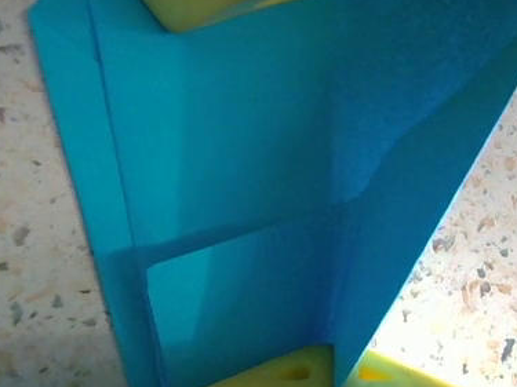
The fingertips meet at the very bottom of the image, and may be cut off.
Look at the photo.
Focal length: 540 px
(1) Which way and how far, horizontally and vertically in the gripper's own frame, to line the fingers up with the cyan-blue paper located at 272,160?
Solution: 1.1 centimeters left and 3.2 centimeters up
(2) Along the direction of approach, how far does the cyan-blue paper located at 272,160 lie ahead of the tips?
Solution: 2.1 centimeters
